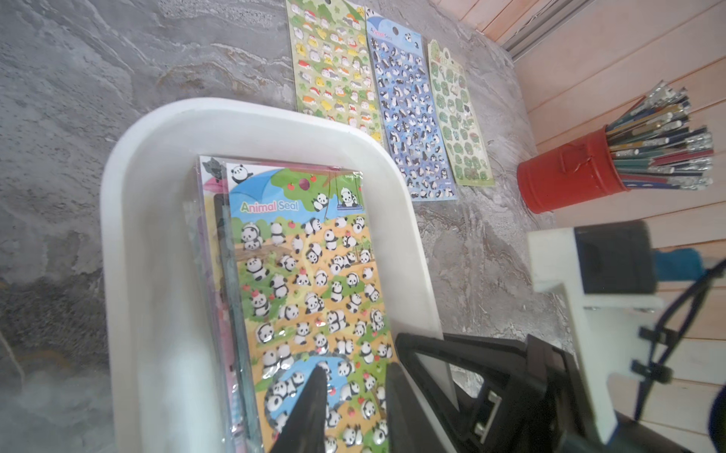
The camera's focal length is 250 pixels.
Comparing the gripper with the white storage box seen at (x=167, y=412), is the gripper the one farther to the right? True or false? True.
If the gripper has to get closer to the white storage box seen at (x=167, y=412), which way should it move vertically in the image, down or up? Down.
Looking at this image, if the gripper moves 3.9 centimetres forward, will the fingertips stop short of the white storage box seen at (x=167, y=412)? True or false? False.
